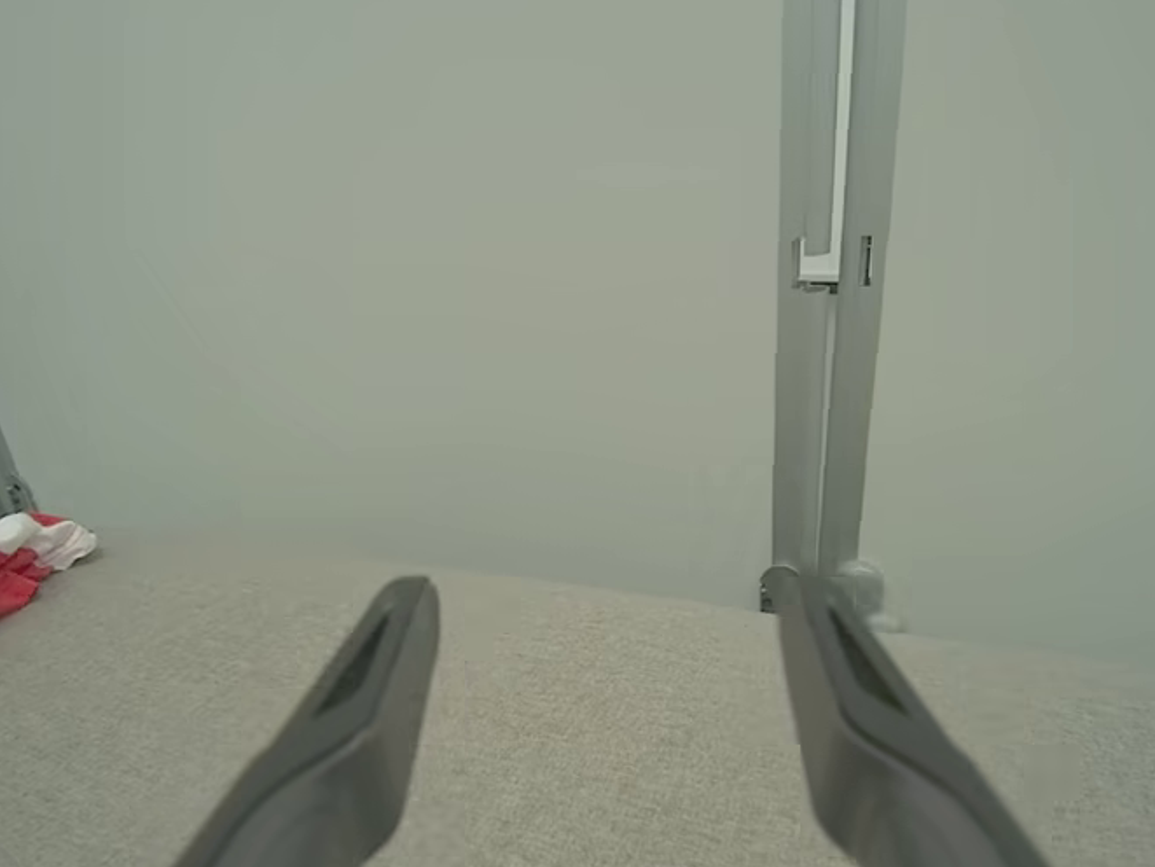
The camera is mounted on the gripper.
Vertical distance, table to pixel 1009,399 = 35 mm
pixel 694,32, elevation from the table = 286 mm
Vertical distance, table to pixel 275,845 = 167 mm
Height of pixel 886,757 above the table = 166 mm
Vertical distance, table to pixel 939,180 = 184 mm
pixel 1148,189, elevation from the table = 176 mm
